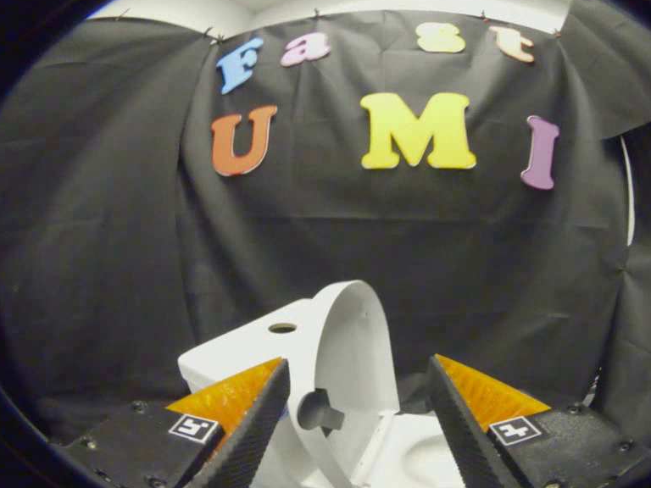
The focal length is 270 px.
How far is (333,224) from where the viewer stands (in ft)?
3.370

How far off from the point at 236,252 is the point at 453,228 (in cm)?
87.2

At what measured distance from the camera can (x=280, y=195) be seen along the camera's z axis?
107.5 centimetres

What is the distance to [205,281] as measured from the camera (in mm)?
1216

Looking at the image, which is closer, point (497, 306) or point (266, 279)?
point (497, 306)

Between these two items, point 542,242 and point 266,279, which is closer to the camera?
point 542,242

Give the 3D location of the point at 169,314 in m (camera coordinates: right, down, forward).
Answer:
(-0.766, 0.372, 1.118)

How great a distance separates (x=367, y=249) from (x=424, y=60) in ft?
3.012

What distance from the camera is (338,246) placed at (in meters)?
1.035

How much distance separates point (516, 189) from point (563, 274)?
16.47 inches

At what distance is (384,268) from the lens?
3.256ft

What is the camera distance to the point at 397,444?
16.16 inches

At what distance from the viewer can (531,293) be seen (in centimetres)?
80.8

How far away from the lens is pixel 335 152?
0.978 m

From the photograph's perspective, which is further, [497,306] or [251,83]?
[251,83]

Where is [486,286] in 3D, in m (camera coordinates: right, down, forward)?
(0.596, 0.181, 0.877)

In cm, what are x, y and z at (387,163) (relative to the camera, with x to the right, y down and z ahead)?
(21.2, -33.1, 90.9)

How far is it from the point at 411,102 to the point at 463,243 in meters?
0.629

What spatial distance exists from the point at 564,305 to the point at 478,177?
0.669 metres

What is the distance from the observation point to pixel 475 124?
2.565 ft

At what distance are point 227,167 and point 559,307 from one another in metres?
1.529
